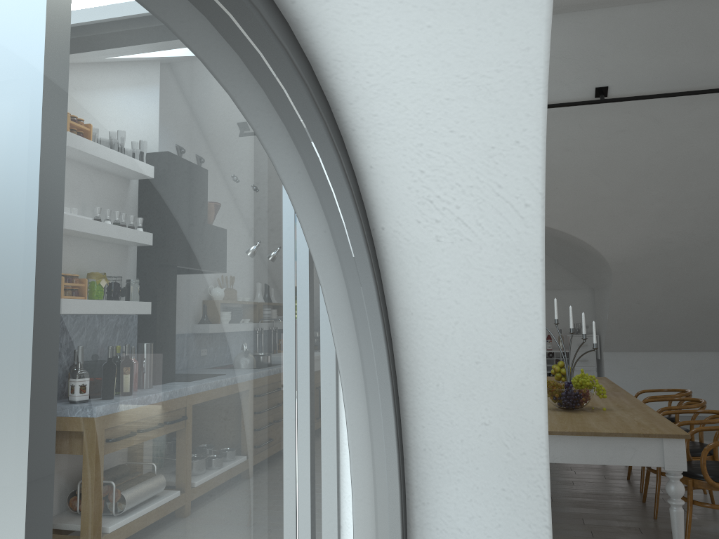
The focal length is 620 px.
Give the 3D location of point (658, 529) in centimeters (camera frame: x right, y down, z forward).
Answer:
(204, 190, 424)

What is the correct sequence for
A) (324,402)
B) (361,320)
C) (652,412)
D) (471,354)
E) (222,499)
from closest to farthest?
1. (471,354)
2. (652,412)
3. (361,320)
4. (324,402)
5. (222,499)

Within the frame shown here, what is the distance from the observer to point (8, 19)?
14943 mm

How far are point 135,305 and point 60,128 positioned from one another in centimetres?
1890

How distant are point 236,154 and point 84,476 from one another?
1780cm

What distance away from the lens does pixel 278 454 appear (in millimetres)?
28783

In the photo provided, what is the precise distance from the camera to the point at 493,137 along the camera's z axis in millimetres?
791

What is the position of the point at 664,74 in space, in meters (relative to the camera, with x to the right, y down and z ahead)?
(2.87, -1.66, 5.86)

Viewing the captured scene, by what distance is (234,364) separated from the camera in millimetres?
31843

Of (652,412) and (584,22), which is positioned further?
(584,22)

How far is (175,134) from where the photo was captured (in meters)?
33.3

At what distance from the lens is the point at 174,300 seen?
33182mm

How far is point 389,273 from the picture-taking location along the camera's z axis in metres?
1.02

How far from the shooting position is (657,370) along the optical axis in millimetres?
9059

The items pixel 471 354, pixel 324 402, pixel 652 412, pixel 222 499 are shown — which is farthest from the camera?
pixel 222 499

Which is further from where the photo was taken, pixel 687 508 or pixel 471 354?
pixel 687 508

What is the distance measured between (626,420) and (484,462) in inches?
127

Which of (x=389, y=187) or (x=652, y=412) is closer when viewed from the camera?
(x=389, y=187)

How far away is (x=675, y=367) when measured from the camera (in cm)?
901

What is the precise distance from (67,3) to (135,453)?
23611 mm

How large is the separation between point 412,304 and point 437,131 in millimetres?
351

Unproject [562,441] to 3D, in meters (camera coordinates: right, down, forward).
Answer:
(1.18, 1.11, 3.62)

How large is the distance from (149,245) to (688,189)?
30494mm
